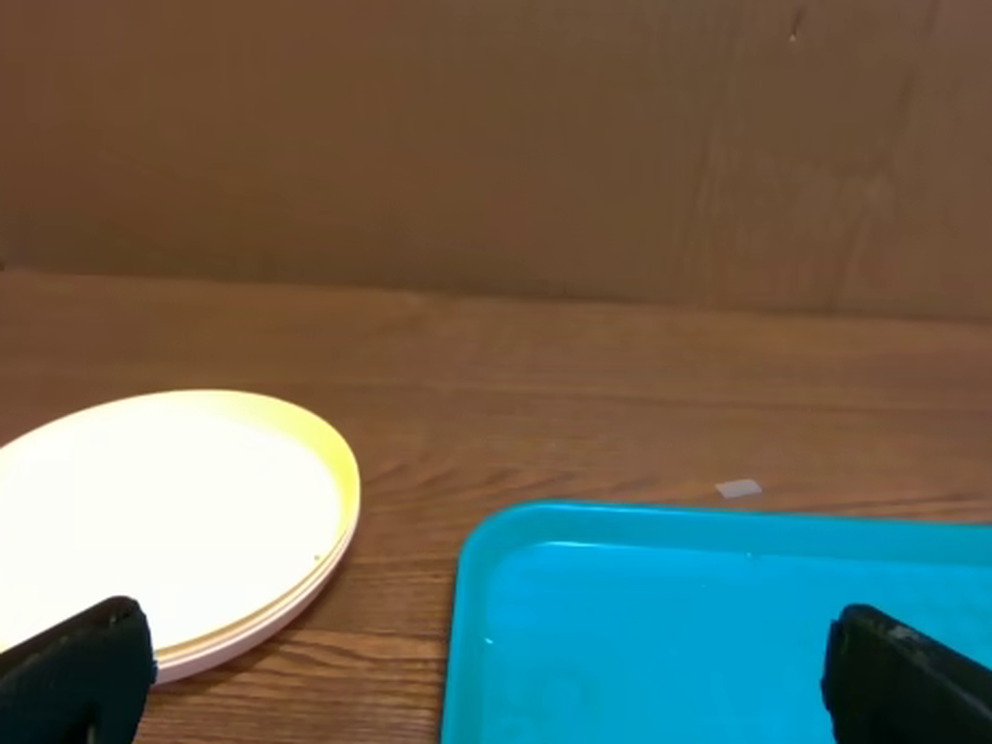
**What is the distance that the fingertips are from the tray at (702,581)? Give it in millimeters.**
around 261mm

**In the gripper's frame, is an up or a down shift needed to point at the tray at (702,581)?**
down

